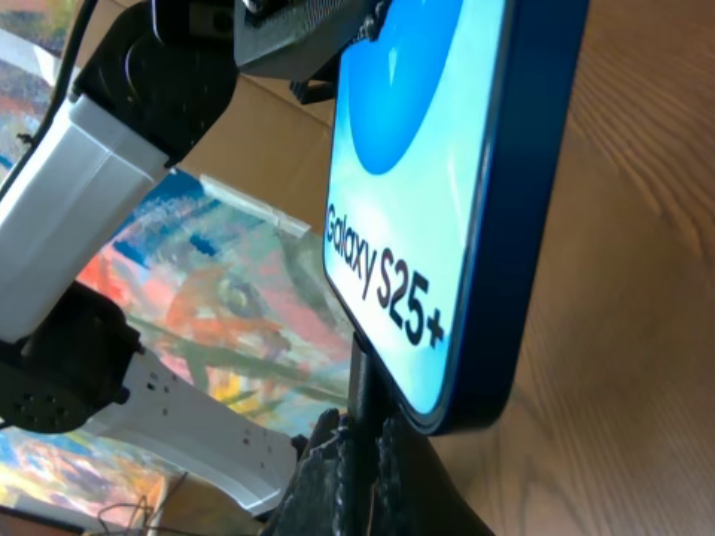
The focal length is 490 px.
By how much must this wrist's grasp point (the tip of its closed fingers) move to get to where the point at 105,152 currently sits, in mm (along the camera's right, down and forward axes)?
(-118, -89, 130)

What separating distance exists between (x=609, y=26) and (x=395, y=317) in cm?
67.2

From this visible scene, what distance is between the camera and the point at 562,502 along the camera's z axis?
0.391 m

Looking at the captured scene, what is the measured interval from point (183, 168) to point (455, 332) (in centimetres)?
90.4

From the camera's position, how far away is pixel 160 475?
1495 mm

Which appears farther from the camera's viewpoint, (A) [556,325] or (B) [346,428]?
(A) [556,325]

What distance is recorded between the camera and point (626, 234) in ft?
1.455

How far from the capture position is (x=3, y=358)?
0.983 feet

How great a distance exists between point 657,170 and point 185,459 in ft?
1.617

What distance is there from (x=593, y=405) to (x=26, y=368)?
16.75 inches

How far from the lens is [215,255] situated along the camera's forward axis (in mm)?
1011

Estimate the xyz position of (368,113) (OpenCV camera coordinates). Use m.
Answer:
(0.002, -0.027, 0.083)

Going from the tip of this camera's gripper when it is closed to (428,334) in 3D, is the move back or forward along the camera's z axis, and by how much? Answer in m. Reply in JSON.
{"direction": "back", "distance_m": 0.039}

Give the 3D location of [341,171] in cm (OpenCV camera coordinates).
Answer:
(-0.3, -2.0, 10.0)

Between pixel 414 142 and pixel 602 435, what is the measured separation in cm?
40.1

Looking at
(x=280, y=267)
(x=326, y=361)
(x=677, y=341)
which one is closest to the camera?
(x=677, y=341)

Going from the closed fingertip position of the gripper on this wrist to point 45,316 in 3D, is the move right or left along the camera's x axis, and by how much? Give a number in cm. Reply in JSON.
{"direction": "left", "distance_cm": 19.8}

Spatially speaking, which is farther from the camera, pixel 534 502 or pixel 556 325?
pixel 556 325

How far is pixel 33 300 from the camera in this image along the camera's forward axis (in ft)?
0.935

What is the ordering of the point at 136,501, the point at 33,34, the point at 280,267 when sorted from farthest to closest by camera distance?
the point at 136,501
the point at 280,267
the point at 33,34

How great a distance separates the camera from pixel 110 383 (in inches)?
14.15

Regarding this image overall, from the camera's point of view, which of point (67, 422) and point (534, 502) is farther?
point (534, 502)

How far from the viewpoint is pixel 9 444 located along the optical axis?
138.6 centimetres

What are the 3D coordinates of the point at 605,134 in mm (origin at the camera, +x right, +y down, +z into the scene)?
(266, -143, 517)

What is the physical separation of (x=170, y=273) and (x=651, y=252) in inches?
35.43

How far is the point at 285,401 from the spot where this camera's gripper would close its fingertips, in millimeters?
1282

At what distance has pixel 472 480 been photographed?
48.1 centimetres
